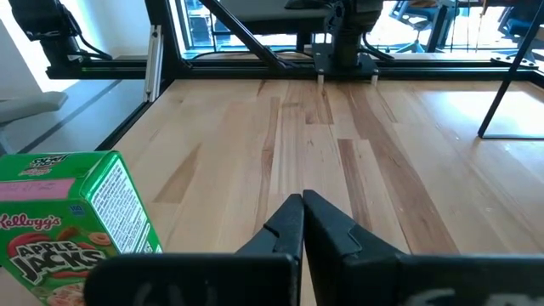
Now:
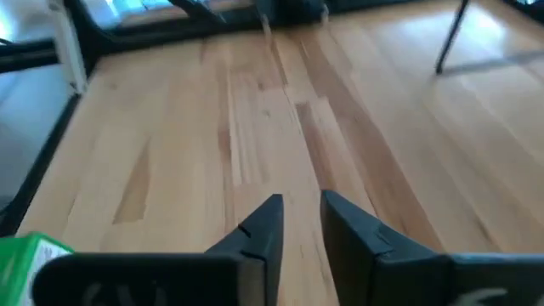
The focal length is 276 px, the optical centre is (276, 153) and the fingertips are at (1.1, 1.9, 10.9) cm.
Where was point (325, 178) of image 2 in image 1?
[358, 201]
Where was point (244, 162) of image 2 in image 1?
[283, 176]
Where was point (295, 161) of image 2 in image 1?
[331, 183]
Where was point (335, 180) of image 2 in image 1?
[367, 205]
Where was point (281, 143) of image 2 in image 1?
[320, 167]
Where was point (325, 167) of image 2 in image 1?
[359, 193]
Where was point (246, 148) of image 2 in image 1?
[287, 165]
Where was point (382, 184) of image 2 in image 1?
[415, 217]
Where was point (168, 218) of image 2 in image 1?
[203, 207]
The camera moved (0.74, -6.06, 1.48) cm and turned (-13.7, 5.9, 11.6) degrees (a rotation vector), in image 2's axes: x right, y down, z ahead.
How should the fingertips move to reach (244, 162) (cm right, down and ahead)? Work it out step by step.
Same point in image 1: (283, 176)
Lens distortion: small
Without the rotation = (283, 176) rotated by (13.7, -5.9, -11.6) degrees = (252, 111)
Disparity in y = 111 - 162 = -51 px
Pixels from centre = 111 - 153 = -42 px
Depth = (focal length × move down - pixels from centre × move ahead) / disparity = (276 × (-6.06) - (-42) × 1.48) / (-51) = (-1672.56 - (-62.16)) / (-51) = -1610.4 / (-51) = 31.6 cm
Right of the camera = (x - centre x) × depth / focal length = (244 - 276) × 31.6 / 276 = -3.7 cm
Down from the camera = (y - centre y) × depth / focal length = (162 - 153) × 31.6 / 276 = 1.0 cm
Offset = (right, down, depth) - fingertips = (-3.7, 1.0, 31.6) - (1.1, 1.9, 10.9) = (-4.8, -0.9, 20.7) cm
Between the fingers? no
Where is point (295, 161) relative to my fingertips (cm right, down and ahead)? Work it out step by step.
Same point in image 1: (331, 183)
Lens distortion: small
Without the rotation = (331, 183) rotated by (13.7, -5.9, -11.6) degrees = (300, 108)
Disparity in y = 108 - 161 = -53 px
Pixels from centre = 108 - 153 = -45 px
Depth = (focal length × move down - pixels from centre × move ahead) / disparity = (276 × (-6.06) - (-45) × 1.48) / (-53) = (-1672.56 - (-66.6)) / (-53) = -1605.96 / (-53) = 30.3 cm
Right of the camera = (x - centre x) × depth / focal length = (295 - 276) × 30.3 / 276 = 2.1 cm
Down from the camera = (y - centre y) × depth / focal length = (161 - 153) × 30.3 / 276 = 0.9 cm
Offset = (right, down, depth) - fingertips = (2.1, 0.9, 30.3) - (1.1, 1.9, 10.9) = (1.0, -1.0, 19.4) cm
Between the fingers? no
